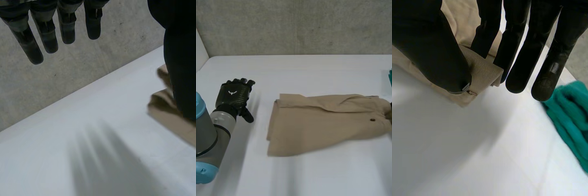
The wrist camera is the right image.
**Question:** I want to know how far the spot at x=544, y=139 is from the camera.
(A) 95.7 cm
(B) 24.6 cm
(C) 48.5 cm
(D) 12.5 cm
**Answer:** B

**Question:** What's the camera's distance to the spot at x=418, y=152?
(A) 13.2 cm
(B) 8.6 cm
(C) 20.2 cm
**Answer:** A

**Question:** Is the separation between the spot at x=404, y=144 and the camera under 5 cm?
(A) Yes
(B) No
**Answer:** B

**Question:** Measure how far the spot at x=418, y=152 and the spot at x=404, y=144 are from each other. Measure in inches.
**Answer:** 0.5 in

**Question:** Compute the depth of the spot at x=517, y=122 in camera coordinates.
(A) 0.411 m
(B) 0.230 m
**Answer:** B

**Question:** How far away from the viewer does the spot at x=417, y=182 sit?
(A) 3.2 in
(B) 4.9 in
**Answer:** B

